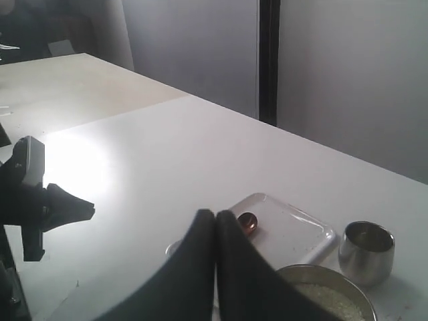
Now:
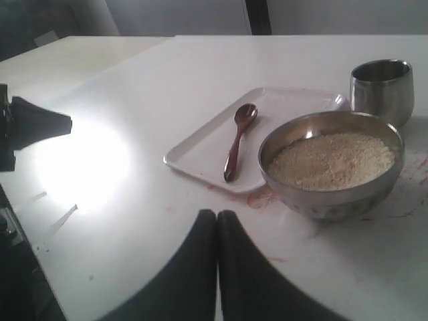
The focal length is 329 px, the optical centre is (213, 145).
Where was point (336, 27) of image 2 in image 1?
[334, 125]
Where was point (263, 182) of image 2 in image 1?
hidden
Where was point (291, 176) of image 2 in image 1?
out of view
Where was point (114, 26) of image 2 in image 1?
[129, 53]
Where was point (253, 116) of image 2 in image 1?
[252, 228]
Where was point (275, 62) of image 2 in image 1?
[277, 163]
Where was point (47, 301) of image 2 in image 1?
out of view
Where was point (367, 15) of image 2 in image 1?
[364, 125]
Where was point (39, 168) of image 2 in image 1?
hidden
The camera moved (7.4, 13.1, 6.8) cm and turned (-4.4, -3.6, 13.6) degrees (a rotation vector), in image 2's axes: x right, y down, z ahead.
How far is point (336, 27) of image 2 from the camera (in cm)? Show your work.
Same point in image 1: (334, 125)
Lens distortion: small
With the camera's turn undone = (334, 125) rotated by (4.4, 3.6, -13.6) degrees = (348, 67)
Parallax in y = 67 - 27 = 40 px
Pixels from centre = 67 - 145 = -78 px
Depth = (focal length * move down - pixels from centre * move ahead) / parallax = (329 * 13.1 - (-78) * 6.8) / 40 = (4309.9 - (-530.4)) / 40 = 4840.3 / 40 = 121.0 cm
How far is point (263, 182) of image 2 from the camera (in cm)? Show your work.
Same point in image 1: hidden, so can't triangulate
Estimated depth: about 42.3 cm
